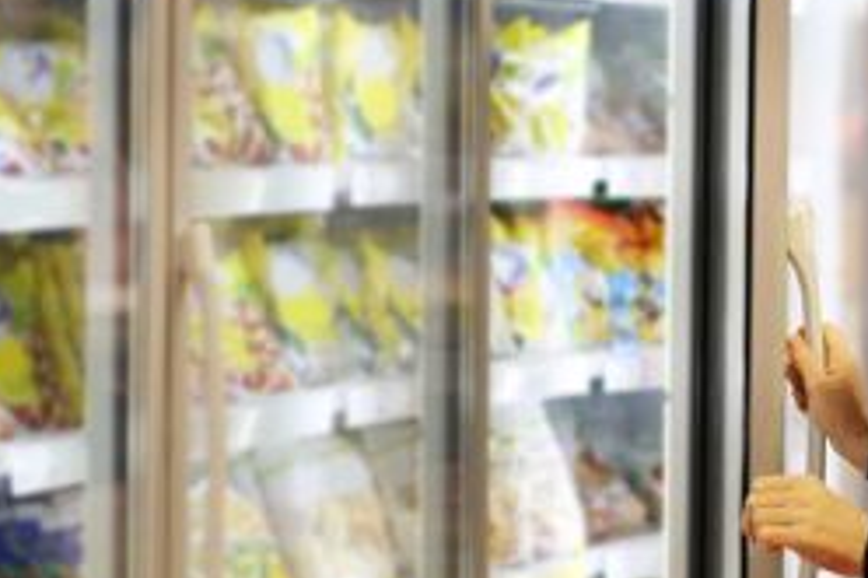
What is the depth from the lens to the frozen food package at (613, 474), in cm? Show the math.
Edges: (604, 390), (604, 539)
Physical span parallel to the image plane ≈ 19.7 cm
Span in the image = 539 − 390 = 149 px
Focal length ≈ 3050 px
Distance from the camera = focal length × physical span / span in the image = 3050 × 19.7 / 149 = 403.3 cm
